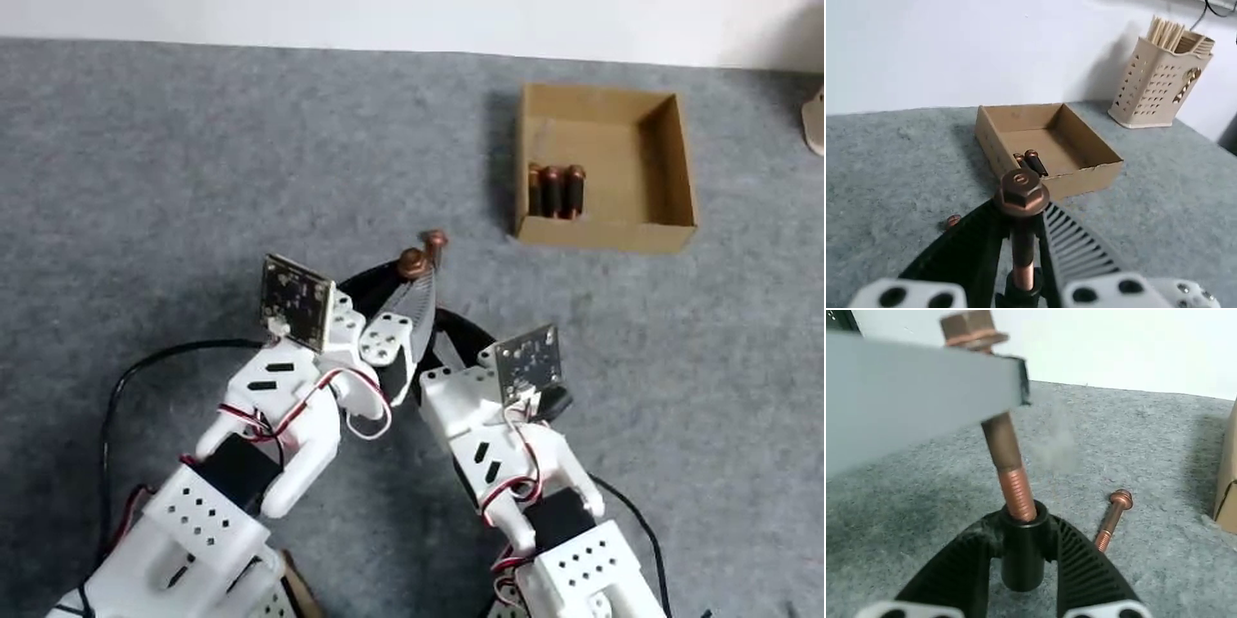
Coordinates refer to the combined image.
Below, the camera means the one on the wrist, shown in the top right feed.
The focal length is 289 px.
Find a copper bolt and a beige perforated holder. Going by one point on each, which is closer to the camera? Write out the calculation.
Copper bolt: pixel (1022, 192), depth ≈ 11.2 cm
Beige perforated holder: pixel (1160, 81), depth ≈ 57.1 cm
Comparison: 11.2 < 57.1
Closer to the camera: copper bolt
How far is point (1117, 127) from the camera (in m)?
0.612
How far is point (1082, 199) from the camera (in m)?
0.399
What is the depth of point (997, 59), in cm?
50.4
